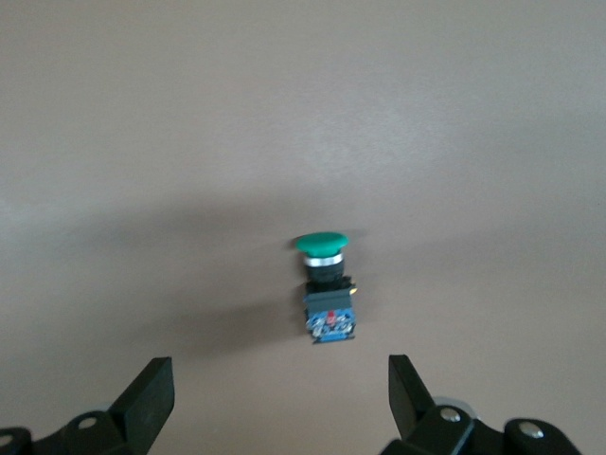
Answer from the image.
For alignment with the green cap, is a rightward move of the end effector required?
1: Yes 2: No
1
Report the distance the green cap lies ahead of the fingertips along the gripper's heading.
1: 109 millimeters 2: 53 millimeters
1
